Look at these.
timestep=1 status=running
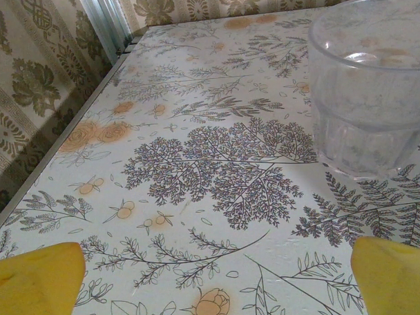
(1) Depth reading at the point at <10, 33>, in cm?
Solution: It's 30 cm away.
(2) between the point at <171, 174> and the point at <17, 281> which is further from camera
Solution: That would be the point at <171, 174>.
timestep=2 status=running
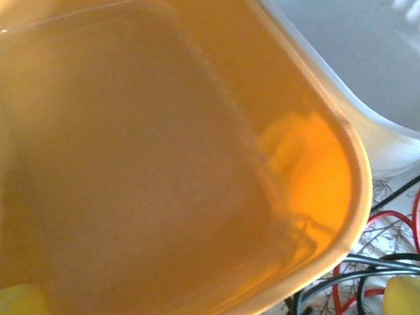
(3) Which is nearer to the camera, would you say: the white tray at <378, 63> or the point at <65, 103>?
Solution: It's the point at <65, 103>.
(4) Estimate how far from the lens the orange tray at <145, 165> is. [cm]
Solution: Roughly 20 cm from the viewpoint.
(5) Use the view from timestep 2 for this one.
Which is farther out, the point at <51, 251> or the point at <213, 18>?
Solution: I think the point at <213, 18>.
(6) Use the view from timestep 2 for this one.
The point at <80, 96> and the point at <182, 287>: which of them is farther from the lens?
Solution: It's the point at <80, 96>.
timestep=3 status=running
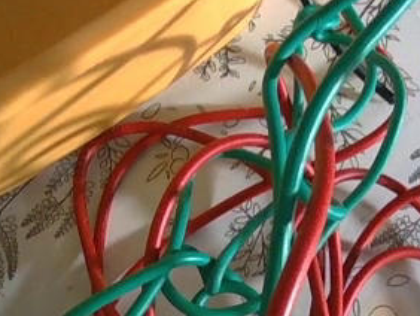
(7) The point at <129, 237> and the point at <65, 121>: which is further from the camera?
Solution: It would be the point at <129, 237>.
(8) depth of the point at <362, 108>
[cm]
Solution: 16 cm from the camera.
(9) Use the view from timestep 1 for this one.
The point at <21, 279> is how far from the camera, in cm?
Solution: Roughly 7 cm from the viewpoint.
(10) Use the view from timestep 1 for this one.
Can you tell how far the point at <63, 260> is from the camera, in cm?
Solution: Roughly 8 cm.
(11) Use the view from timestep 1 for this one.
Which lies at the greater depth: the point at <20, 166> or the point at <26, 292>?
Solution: The point at <20, 166>, I'd say.
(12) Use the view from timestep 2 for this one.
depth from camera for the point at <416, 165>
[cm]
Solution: About 20 cm from the camera.
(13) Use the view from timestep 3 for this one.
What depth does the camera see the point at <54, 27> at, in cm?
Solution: I'd say 18 cm.
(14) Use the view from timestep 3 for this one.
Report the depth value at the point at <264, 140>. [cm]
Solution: Around 16 cm.
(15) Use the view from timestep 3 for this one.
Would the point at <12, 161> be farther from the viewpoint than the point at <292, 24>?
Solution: no
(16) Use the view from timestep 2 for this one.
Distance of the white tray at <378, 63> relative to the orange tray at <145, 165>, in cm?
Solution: They're about 19 cm apart.
